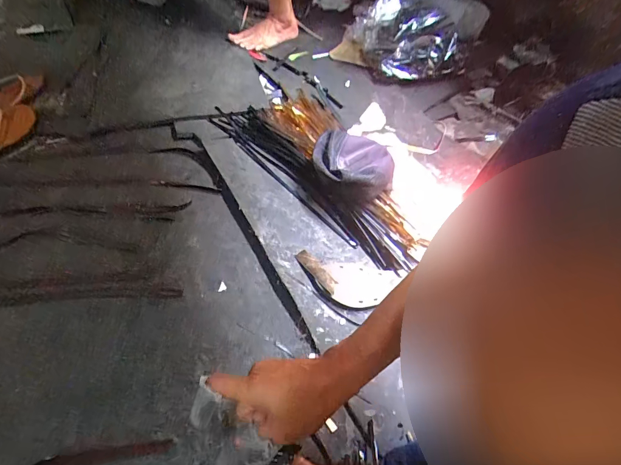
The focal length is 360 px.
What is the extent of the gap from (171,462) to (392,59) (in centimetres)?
111.4

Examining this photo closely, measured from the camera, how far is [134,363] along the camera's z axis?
1.870ft

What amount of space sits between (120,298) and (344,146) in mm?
572

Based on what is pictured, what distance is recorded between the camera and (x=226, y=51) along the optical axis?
1.045 m

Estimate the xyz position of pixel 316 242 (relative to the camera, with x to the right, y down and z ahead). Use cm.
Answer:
(1.3, 2.1, 74.8)

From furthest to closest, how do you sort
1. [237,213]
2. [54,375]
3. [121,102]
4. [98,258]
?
[121,102]
[237,213]
[98,258]
[54,375]

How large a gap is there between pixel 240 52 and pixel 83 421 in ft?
3.217

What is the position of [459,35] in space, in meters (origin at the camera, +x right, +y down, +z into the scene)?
(0.470, -0.624, 1.137)

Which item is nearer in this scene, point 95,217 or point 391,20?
point 95,217

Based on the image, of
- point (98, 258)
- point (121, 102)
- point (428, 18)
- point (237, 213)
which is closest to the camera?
point (98, 258)

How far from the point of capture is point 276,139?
88.2cm

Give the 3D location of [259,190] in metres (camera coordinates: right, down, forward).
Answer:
(-0.111, -0.091, 0.788)

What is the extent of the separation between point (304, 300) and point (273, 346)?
96 mm

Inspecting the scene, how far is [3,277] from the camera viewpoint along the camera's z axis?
0.613 metres

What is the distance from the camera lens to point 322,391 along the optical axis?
0.347 metres

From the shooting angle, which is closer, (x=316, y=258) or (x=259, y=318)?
(x=259, y=318)

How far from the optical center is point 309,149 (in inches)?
34.02

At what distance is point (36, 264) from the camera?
62.6 cm

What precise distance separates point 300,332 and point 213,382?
0.290m

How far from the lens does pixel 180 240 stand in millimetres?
694

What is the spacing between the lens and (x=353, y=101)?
3.496ft

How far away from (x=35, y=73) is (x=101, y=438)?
3.382 ft

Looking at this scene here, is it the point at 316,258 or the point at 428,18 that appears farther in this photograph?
the point at 428,18
